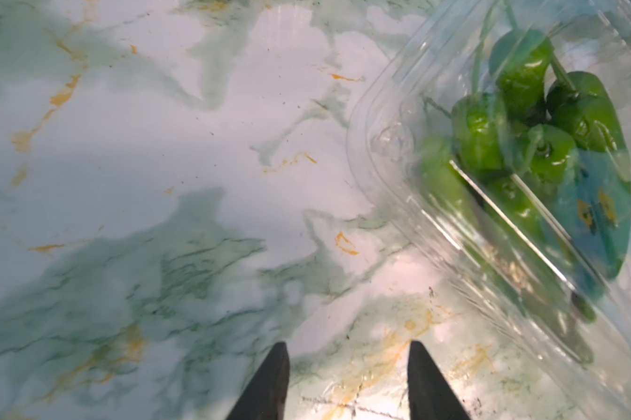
(1) To measure how far the curved pepper at (519, 92) is from the gripper, holding the tape's zero end at the curved pepper at (519, 92), which way would the tape run as seen from the camera, left or right?
Solution: left
(2) Does the left half of the photo contain less or more of the curved pepper at (519, 92) than the right half?
Solution: less
(3) With col = int(2 * x / width), which index would the container at (604, 240) get, column 0 or column 1?
Solution: column 1
(4) Would the container at (604, 240) have to move leftward in the picture to reach its centre?
Solution: yes
